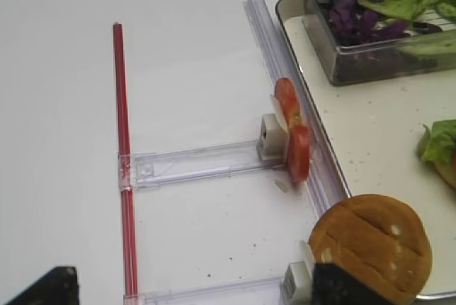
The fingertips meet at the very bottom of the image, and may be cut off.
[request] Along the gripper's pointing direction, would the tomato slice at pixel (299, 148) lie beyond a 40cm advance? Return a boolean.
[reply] false
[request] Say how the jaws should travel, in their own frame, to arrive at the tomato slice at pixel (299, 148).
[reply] 8.6cm right, 2.2cm down and 23.1cm forward
